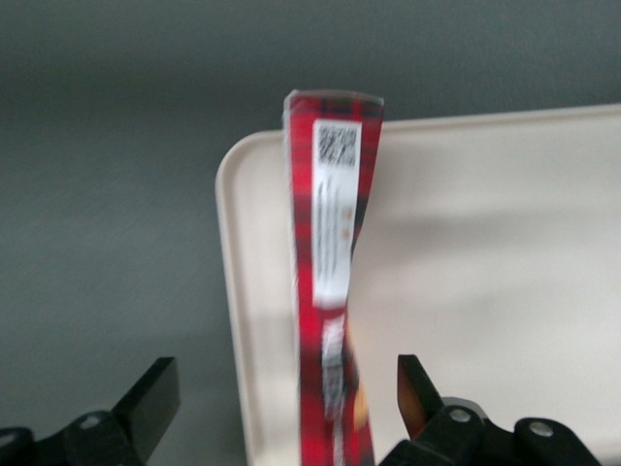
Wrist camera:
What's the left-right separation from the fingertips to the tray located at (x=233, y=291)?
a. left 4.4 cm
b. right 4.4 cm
a. left 4.4 cm
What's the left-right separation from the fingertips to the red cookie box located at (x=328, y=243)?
right 1.8 cm
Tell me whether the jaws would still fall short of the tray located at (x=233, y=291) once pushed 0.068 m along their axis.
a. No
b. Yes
b. Yes
